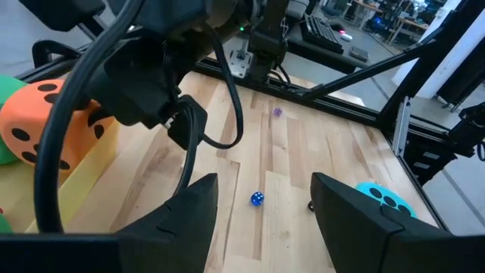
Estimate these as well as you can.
<question>If this photo were flipped top-to-bottom, would the orange die at pixel x=26, y=109 be to the left or right of the small blue die at pixel x=256, y=197?</question>
<answer>left</answer>
<question>Switching this landscape shot to portrait by rotating it 90 degrees to the left, is the small blue die at pixel x=256, y=197 above or below the orange die at pixel x=26, y=109?</question>
<answer>above</answer>
